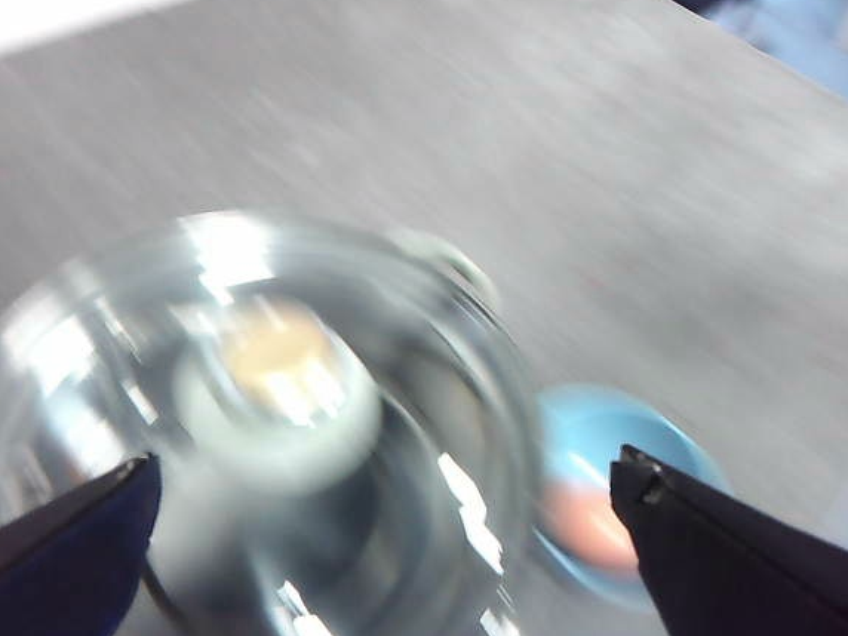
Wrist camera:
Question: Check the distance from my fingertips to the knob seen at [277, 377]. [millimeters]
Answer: about 108 mm

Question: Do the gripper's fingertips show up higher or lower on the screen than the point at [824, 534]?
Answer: higher

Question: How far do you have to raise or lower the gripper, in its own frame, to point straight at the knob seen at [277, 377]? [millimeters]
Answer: down by 24 mm

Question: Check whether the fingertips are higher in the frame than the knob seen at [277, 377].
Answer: no

